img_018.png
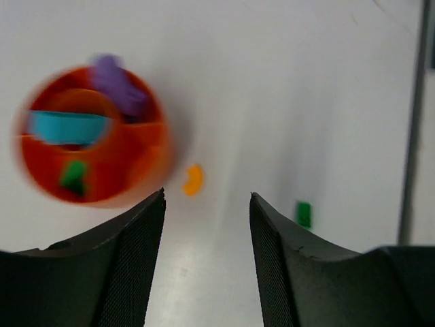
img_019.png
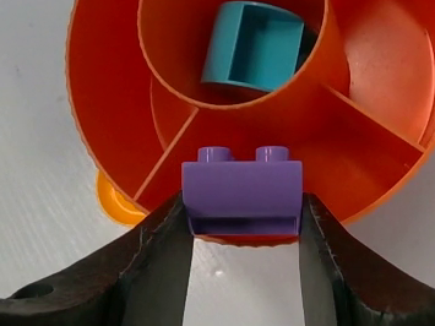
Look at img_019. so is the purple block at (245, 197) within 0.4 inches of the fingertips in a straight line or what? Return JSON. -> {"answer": false}
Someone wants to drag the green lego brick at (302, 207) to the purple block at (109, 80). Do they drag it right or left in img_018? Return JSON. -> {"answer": "left"}
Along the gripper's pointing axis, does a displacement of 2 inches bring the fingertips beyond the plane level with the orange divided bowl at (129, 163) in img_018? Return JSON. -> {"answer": false}
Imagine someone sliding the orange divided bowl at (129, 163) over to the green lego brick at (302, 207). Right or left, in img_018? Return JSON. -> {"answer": "right"}
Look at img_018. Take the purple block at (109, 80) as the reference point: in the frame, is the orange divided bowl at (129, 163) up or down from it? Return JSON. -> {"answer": "down"}
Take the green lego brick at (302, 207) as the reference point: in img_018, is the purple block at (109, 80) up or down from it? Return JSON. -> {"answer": "up"}
